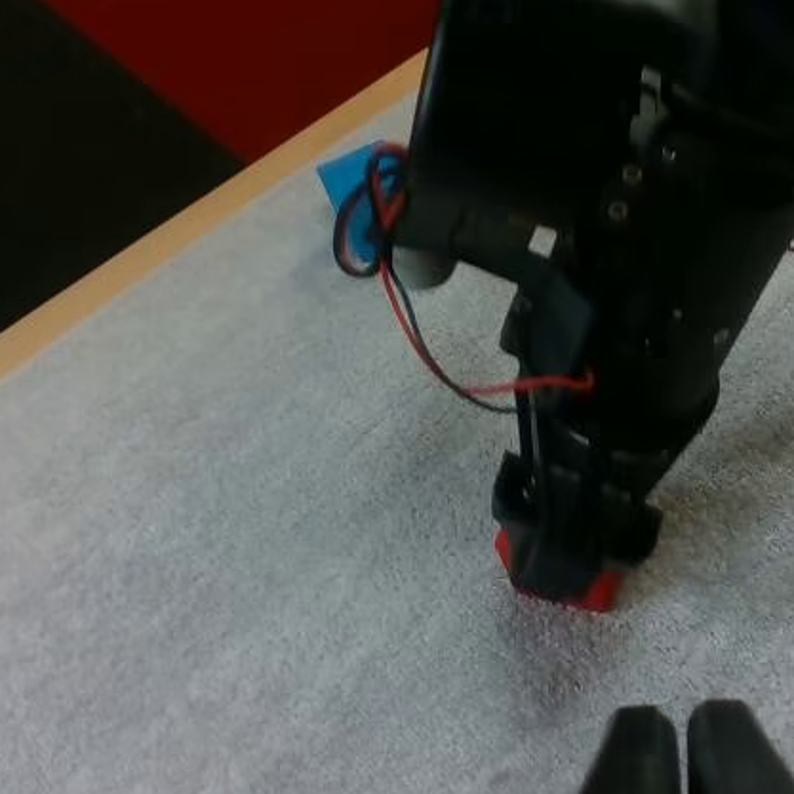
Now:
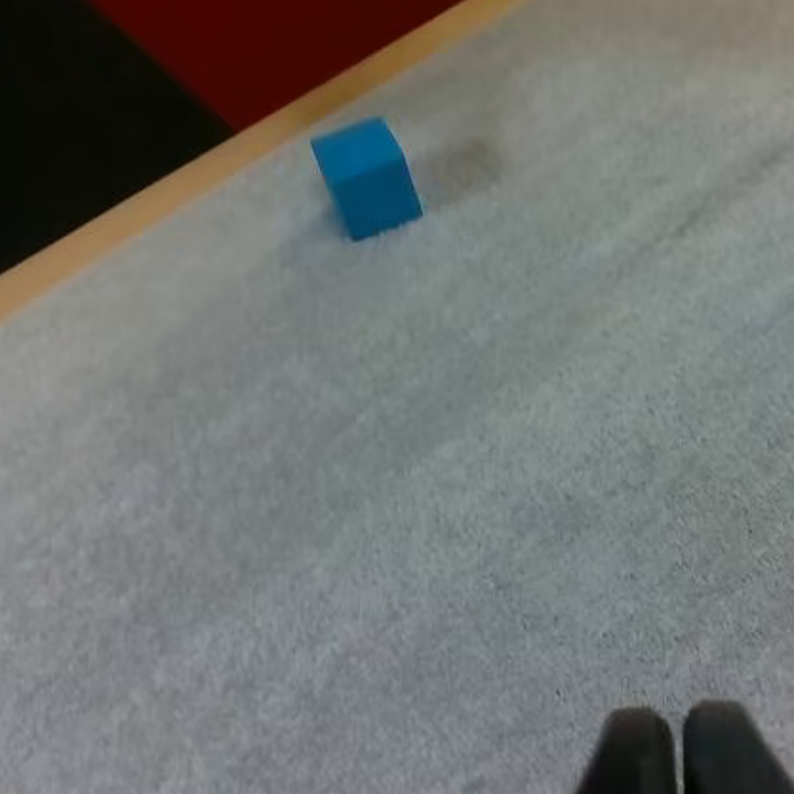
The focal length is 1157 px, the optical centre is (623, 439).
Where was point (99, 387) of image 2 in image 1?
[125, 416]
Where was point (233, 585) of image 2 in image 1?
[260, 598]
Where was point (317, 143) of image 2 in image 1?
[323, 169]
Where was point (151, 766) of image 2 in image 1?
[189, 775]
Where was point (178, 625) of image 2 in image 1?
[209, 639]
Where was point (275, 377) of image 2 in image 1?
[292, 397]
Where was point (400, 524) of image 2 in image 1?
[419, 531]
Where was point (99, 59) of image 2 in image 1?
[113, 103]
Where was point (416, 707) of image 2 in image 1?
[441, 705]
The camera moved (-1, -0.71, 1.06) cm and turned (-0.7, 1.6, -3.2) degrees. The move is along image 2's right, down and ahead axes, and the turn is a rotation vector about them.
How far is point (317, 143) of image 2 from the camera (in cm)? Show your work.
Match in image 1: (323, 169)
Lens distortion: small
With the camera's turn undone = (323, 169) rotated by (0.7, -1.6, 3.2) degrees = (303, 135)
Disparity in x = 303 - 317 = -14 px
Pixels from centre = 303 - 623 = -320 px
Depth = (focal length * move right - pixels from centre * move ahead) / disparity = (1157 * (-1) - (-320) * 1.06) / (-14) = (-1157 - (-339.2)) / (-14) = -817.8 / (-14) = 58.4 cm
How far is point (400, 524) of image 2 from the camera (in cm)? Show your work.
Match in image 1: (419, 531)
Lens distortion: small
With the camera's turn undone = (419, 531) rotated by (0.7, -1.6, 3.2) degrees = (381, 505)
Disparity in x = 381 - 400 = -19 px
Pixels from centre = 381 - 623 = -242 px
Depth = (focal length * move right - pixels from centre * move ahead) / disparity = (1157 * (-1) - (-242) * 1.06) / (-19) = (-1157 - (-256.52)) / (-19) = -900.48 / (-19) = 47.4 cm
